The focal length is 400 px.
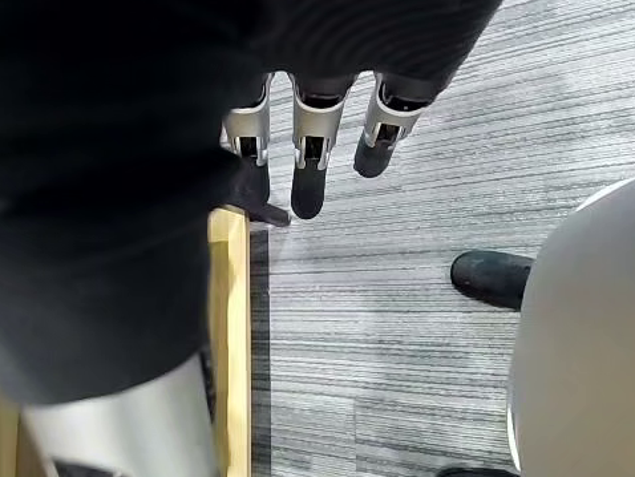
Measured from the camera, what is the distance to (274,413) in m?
0.646

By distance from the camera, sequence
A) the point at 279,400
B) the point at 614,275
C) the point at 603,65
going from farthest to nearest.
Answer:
1. the point at 279,400
2. the point at 603,65
3. the point at 614,275

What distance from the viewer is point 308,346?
633 mm

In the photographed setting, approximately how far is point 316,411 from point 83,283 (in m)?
0.626

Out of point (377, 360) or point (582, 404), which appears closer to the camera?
point (582, 404)

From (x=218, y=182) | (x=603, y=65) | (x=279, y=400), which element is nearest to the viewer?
(x=218, y=182)

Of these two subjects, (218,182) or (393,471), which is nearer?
(218,182)

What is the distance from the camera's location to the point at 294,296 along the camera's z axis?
2.125 ft

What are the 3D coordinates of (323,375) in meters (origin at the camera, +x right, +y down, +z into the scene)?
(0.008, 0.209, 0.621)

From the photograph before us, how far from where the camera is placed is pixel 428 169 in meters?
0.587

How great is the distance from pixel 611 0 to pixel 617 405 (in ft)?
1.964

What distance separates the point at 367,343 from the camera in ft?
1.967

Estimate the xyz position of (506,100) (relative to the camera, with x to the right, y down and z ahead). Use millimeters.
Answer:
(253, -187, 559)

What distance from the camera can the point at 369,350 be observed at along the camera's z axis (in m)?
0.598

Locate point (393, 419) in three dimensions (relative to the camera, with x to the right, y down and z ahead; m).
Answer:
(0.105, 0.252, 0.579)

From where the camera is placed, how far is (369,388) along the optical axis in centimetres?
59.4

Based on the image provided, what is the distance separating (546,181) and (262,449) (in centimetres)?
57.2

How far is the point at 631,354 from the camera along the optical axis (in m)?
0.135

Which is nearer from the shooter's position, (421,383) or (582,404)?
(582,404)

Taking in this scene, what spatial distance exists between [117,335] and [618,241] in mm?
163

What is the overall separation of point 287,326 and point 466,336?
263 mm

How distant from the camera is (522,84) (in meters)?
0.555

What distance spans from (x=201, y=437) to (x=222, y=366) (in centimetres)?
53.3
